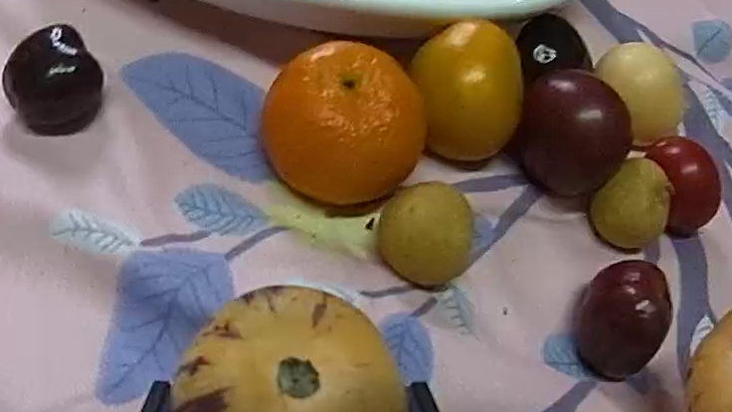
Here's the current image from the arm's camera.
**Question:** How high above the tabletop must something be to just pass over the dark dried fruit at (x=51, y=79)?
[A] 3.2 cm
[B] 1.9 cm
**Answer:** B

